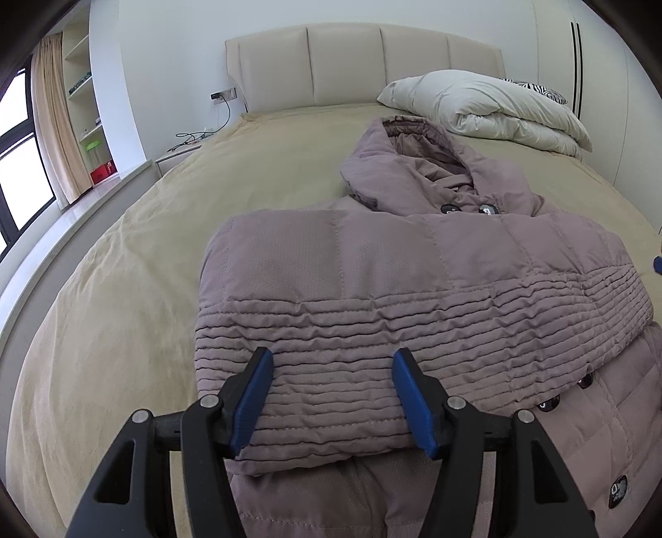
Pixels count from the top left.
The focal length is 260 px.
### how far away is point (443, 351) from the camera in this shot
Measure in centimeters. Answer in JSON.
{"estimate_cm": 11.1}

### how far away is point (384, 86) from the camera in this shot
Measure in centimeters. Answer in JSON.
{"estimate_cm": 113.8}

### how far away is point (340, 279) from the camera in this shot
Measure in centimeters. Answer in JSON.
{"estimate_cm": 12.9}

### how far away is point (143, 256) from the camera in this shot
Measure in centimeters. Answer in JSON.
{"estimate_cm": 27.0}

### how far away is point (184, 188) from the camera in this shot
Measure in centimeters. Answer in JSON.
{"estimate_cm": 44.7}

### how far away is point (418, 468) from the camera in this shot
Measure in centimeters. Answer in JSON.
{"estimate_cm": 9.3}

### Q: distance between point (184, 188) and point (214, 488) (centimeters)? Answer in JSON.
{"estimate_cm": 56.1}

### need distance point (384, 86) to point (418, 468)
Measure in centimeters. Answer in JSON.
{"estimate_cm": 166.5}

